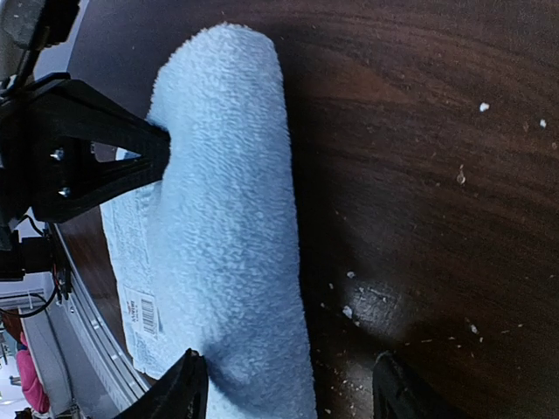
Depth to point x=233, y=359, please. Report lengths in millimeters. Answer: 93 mm
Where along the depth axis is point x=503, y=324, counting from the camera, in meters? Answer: 0.075 m
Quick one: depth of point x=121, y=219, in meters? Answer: 0.176 m
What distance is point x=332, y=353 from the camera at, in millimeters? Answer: 115 mm
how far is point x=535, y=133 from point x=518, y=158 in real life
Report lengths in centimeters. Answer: 1.1 cm
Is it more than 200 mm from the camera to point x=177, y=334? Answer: no
